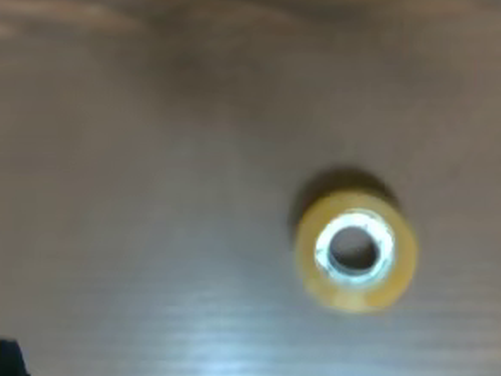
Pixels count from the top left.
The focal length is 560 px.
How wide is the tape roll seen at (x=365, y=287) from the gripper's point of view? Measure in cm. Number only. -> 5.6
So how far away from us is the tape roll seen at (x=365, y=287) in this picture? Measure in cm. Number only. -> 25.4
